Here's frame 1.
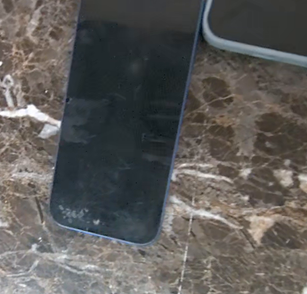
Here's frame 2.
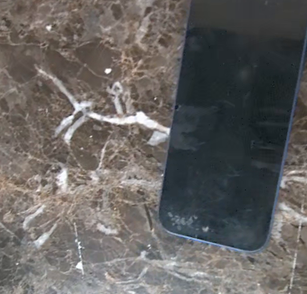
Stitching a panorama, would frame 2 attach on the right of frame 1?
no
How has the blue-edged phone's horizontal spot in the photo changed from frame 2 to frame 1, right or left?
left
